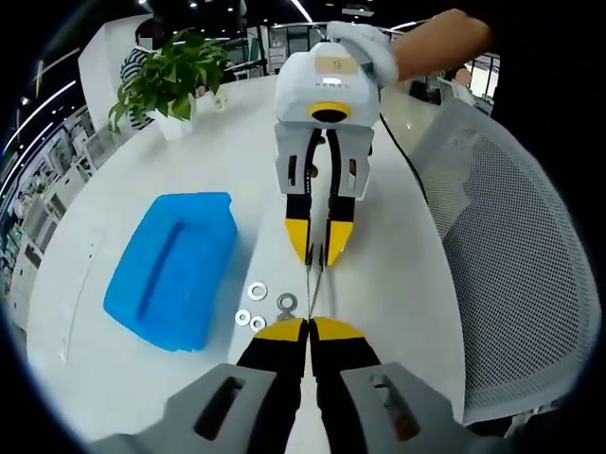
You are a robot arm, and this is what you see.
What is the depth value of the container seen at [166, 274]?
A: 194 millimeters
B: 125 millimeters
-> A
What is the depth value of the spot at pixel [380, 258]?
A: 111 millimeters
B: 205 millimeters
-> B
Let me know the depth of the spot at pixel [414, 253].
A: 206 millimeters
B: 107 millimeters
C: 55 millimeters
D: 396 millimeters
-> A
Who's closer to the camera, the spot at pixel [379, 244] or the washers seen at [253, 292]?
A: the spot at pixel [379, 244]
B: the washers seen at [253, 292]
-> B
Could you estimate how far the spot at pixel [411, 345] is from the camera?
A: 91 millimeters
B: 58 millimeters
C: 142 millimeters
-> C
